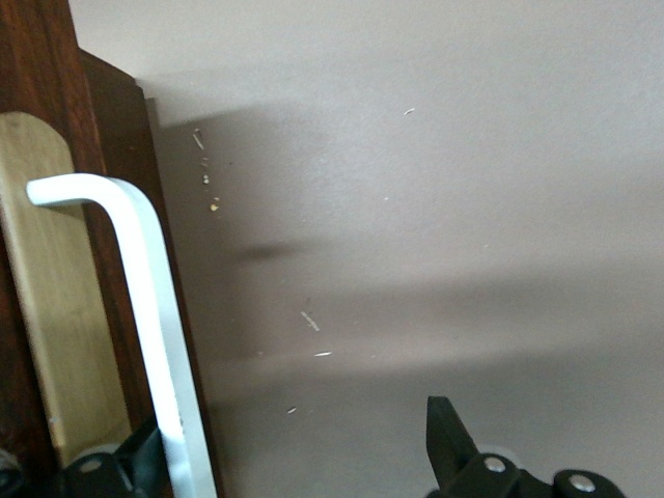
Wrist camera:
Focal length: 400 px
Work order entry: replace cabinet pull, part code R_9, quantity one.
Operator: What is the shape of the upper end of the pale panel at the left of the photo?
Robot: The upper end of the pale panel is rounded.
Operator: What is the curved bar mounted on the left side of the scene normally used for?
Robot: It is normally used as a handle for pulling something open or closed.
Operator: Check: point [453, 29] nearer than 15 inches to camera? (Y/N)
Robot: Y
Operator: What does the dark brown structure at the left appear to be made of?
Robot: It appears to be made of wood or a wood-like material.
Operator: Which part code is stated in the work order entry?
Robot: Part code R_9.
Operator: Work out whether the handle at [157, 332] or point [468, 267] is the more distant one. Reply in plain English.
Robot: Point [468, 267] is the more distant one.
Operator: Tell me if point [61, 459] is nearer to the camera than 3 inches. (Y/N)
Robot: N
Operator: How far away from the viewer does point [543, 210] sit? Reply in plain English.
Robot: That's 9.6 inches.
